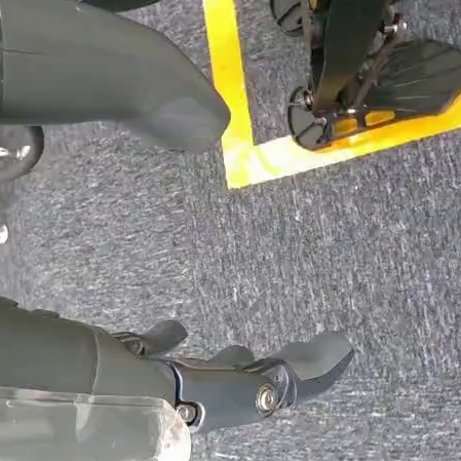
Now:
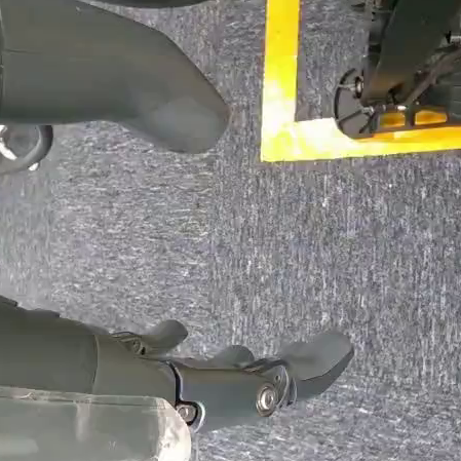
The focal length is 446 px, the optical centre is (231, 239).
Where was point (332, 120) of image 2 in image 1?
[289, 137]
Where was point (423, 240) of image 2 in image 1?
[398, 232]
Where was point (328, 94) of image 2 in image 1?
[280, 115]
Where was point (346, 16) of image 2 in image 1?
[284, 42]
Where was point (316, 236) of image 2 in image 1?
[295, 250]
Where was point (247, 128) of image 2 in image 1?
[210, 161]
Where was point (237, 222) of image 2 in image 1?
[216, 252]
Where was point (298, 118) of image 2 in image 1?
[257, 142]
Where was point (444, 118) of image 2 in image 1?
[392, 115]
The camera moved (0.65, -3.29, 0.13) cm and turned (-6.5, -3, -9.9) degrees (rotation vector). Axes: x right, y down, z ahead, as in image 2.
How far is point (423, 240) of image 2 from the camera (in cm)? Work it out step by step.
Same point in image 1: (398, 232)
Lens distortion: small
Corrected for the turn = (398, 232) rotated by (6.5, 3, 9.9) degrees = (429, 212)
Disparity in y = 212 - 240 = -28 px
Pixels from centre = 212 - 239 = -27 px
Depth = (focal length × move down - pixels from centre × move ahead) / disparity = (446 × (-3.29) - (-27) × 0.13) / (-28) = (-1467.34 - (-3.51)) / (-28) = -1463.83 / (-28) = 52.3 cm
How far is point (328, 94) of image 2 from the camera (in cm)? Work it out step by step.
Same point in image 1: (280, 115)
Lens distortion: small
Corrected for the turn = (280, 115) rotated by (6.5, 3, 9.9) degrees = (332, 70)
Disparity in y = 70 - 94 = -24 px
Pixels from centre = 70 - 239 = -169 px
Depth = (focal length × move down - pixels from centre × move ahead) / disparity = (446 × (-3.29) - (-169) × 0.13) / (-24) = (-1467.34 - (-21.97)) / (-24) = -1445.37 / (-24) = 60.2 cm
